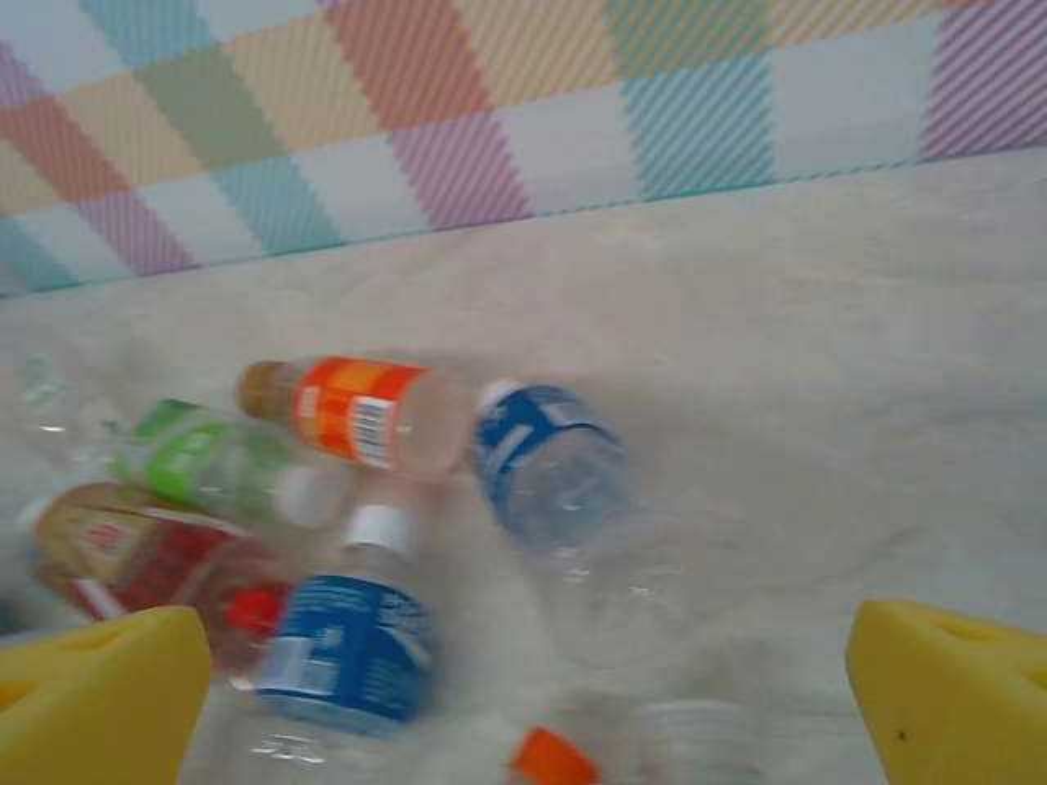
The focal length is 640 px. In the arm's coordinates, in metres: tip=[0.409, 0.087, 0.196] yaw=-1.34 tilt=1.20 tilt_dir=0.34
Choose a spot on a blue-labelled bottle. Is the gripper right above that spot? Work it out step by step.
Blue-labelled bottle: at (540, 466)
Spot straight below the gripper: below the picture
Offset right in the picture ≈ -0.029 m
Offset up in the picture ≈ 0.121 m
Picture right, in the arm's axes = (cos(yaw), sin(yaw)) = (cos(-1.34), sin(-1.34)) = (0.229, -0.973)
Picture up, in the arm's axes = (-sin(yaw), cos(yaw)) = (0.973, 0.229)
Move = offset right · picture right + offset up · picture up = -0.029 · (0.229, -0.973) + 0.121 · (0.973, 0.229) = (0.111, 0.056) m
New position = tip + move = (0.409, 0.087) + (0.111, 0.056) = (0.520, 0.143) m
Distance to move = √(0.111² + 0.056²) = 0.124 m
Lined up (within 0.02 m)? 0.124 ≥ 0.02, so no
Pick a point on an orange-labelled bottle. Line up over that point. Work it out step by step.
Orange-labelled bottle: at (352, 409)
Spot straight below the gripper: below the picture
Offset right in the picture ≈ -0.126 m
Offset up in the picture ≈ 0.176 m
Picture right, in the arm's axes = (cos(yaw), sin(yaw)) = (cos(-1.34), sin(-1.34)) = (0.229, -0.973)
Picture up, in the arm's axes = (-sin(yaw), cos(yaw)) = (0.973, 0.229)
Move = offset right · picture right + offset up · picture up = -0.126 · (0.229, -0.973) + 0.176 · (0.973, 0.229) = (0.142, 0.163) m
New position = tip + move = (0.409, 0.087) + (0.142, 0.163) = (0.551, 0.250) m
Distance to move = √(0.142² + 0.163²) = 0.216 m
Already lined up (within 0.02 m)? 0.216 ≥ 0.02, so no
